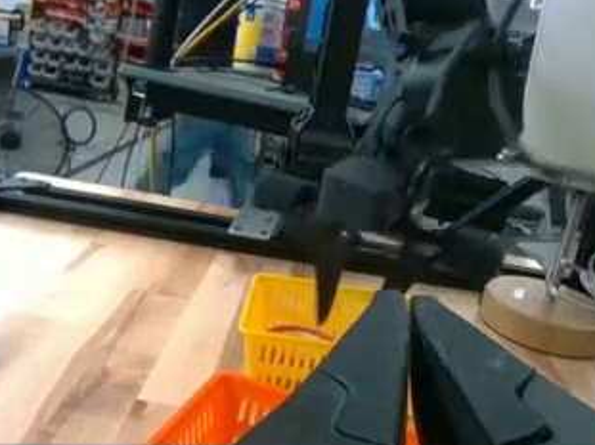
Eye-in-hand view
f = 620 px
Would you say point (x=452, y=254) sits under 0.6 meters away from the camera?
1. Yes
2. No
1.
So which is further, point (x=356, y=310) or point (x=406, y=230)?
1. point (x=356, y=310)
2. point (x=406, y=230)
1.
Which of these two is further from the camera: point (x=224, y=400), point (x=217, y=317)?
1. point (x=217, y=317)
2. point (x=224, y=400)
1.
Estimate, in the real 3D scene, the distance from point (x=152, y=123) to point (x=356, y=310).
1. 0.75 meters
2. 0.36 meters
1.
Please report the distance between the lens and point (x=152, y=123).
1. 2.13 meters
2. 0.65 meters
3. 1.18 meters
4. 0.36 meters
3.
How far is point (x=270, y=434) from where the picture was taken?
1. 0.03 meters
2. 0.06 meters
2.
